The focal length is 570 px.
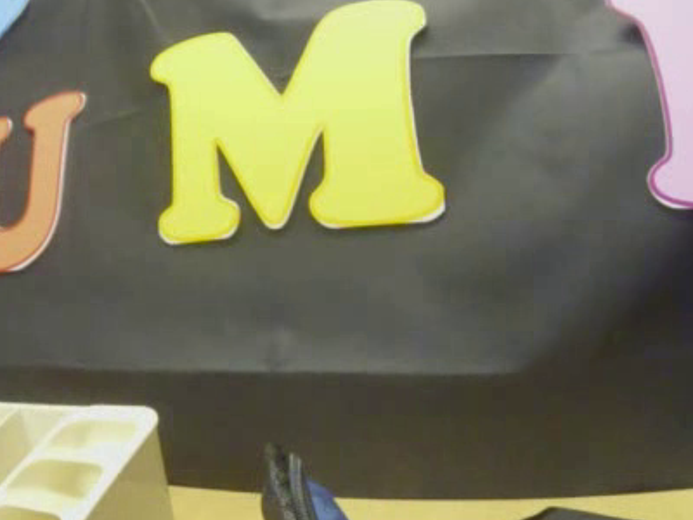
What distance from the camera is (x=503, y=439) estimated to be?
22.31 inches

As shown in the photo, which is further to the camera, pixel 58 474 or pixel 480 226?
pixel 480 226

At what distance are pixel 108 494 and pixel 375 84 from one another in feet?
1.78

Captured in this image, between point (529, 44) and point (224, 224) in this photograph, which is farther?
point (224, 224)

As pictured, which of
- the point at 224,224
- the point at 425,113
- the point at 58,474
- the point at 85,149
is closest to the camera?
the point at 58,474

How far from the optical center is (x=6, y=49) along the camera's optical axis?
0.81m

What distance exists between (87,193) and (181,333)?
0.28m

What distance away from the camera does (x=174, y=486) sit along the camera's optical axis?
0.67 metres

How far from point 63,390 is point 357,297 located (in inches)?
18.41

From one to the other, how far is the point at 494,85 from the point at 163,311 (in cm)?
49.4

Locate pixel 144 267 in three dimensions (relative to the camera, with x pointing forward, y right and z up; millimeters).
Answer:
(678, -259, -4)

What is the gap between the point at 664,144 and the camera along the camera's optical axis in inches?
19.14

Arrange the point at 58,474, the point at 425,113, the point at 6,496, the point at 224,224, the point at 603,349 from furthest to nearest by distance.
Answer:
the point at 224,224 > the point at 425,113 > the point at 603,349 > the point at 58,474 > the point at 6,496

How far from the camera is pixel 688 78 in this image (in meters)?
0.47

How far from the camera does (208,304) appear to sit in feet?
2.13

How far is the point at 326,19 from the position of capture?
631 mm

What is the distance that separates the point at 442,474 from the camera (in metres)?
0.59

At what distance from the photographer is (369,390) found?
594 mm

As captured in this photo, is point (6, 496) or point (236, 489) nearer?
point (6, 496)

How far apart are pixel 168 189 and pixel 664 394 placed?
652mm

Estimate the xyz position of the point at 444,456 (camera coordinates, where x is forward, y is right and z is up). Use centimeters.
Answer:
(58.5, 11.2, -25.2)

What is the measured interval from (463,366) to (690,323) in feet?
0.84

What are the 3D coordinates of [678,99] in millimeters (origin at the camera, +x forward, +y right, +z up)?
(473, 331, 205)
